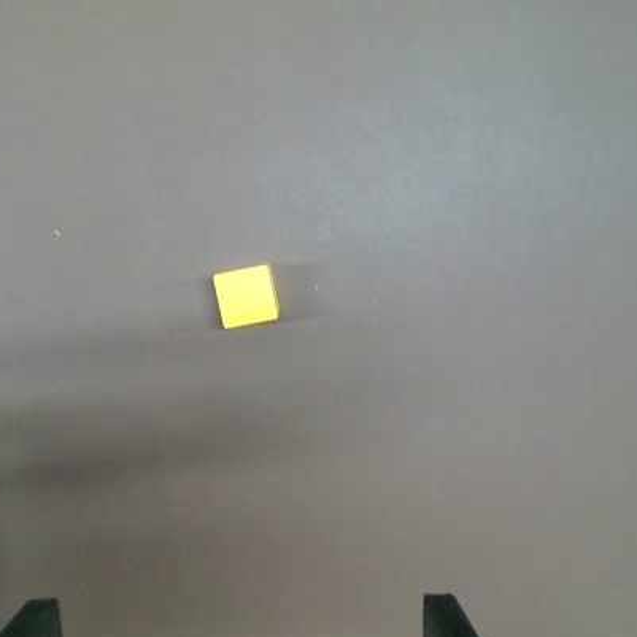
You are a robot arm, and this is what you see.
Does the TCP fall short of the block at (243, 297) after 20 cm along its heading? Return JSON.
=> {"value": true}
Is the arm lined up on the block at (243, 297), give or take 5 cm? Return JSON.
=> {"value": false}
